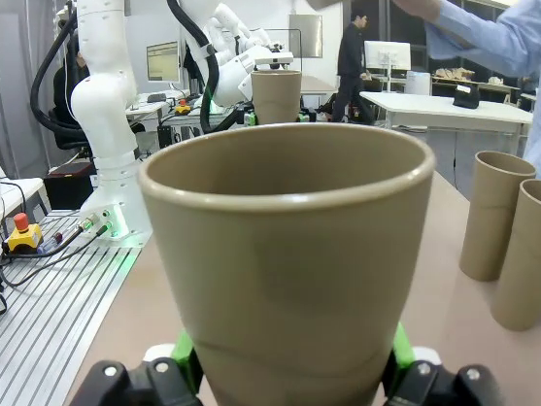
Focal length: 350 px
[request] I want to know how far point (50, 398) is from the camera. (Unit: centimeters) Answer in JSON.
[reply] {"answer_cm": 39.6}
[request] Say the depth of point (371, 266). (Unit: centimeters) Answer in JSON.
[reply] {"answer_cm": 6.6}
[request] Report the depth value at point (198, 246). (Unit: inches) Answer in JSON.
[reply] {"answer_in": 2.6}
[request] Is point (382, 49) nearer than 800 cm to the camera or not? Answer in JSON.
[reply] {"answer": true}
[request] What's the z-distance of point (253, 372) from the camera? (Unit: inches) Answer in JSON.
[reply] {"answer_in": 3.1}
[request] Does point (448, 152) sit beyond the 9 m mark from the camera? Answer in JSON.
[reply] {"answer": false}
